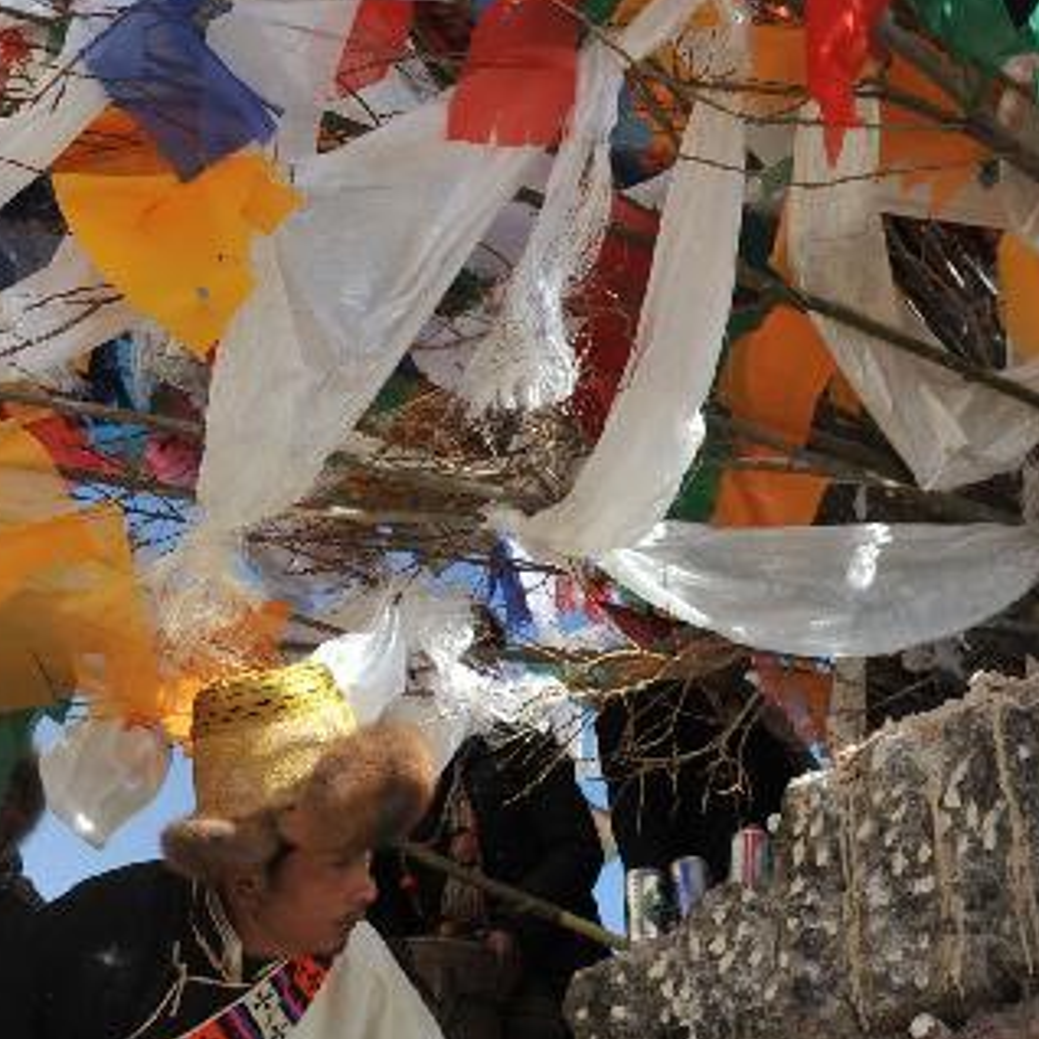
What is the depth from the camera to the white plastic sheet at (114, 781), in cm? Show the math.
Opposite edges: (38, 763), (172, 763)
Physical span parallel to the image plane: about 21.1 cm
Apparent span = 172 - 38 = 134 px
Focal length: about 2880 px
Distance from the camera = focal length * physical span / apparent span = 2880 * 21.1 / 134 = 453.5 cm
